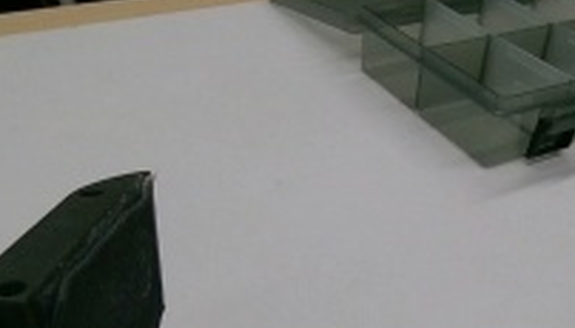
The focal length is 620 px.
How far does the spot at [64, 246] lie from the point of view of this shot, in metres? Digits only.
0.079

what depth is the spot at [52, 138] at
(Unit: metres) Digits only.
0.329

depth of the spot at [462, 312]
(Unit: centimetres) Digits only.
22.8

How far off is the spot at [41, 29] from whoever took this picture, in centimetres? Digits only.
44.6

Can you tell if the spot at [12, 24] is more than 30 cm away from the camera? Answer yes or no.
Yes.

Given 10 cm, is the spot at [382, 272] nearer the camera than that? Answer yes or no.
No.

